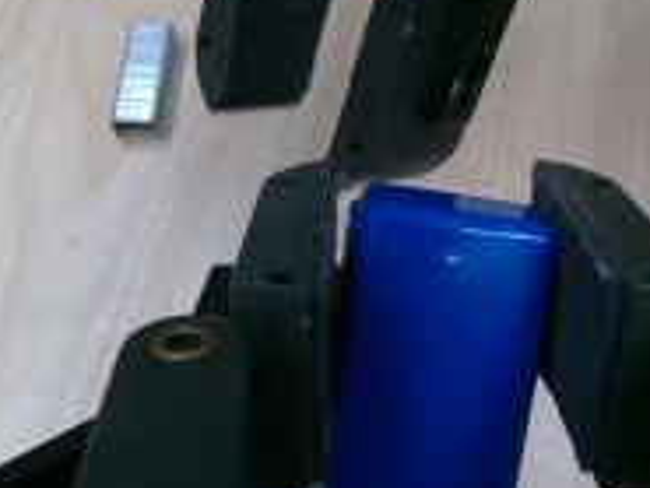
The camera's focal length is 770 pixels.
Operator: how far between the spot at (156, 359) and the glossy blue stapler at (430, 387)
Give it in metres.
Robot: 0.027 m
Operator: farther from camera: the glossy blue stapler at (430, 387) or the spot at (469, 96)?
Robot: the spot at (469, 96)
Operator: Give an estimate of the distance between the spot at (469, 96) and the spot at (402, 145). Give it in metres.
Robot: 0.013 m
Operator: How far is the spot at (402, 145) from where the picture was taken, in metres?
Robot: 0.116 m
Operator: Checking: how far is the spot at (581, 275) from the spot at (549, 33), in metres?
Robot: 0.172 m
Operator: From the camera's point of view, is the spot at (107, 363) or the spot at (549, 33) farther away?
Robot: the spot at (549, 33)
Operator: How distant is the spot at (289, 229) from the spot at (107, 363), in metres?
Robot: 0.120 m
